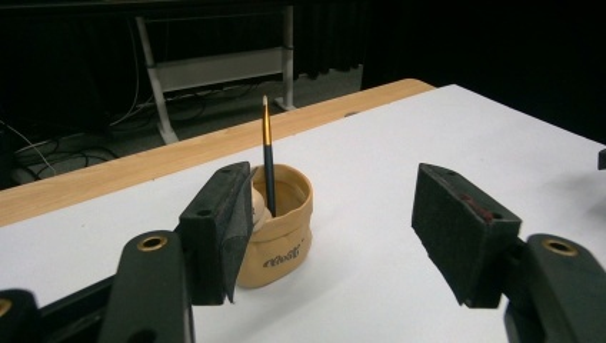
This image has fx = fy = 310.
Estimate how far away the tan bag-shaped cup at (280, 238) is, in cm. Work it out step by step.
Physical size: about 9.9 cm
Opposite edges: (265, 285), (303, 174)
Apparent size = sqrt((303 - 265)^2 + (285 - 174)^2) = 117 px
Distance from the camera = focal length * physical size / apparent size = 310 * 9.9 / 117 = 26.2 cm
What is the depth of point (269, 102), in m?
2.06
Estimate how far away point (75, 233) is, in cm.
30.3
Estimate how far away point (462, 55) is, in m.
1.07
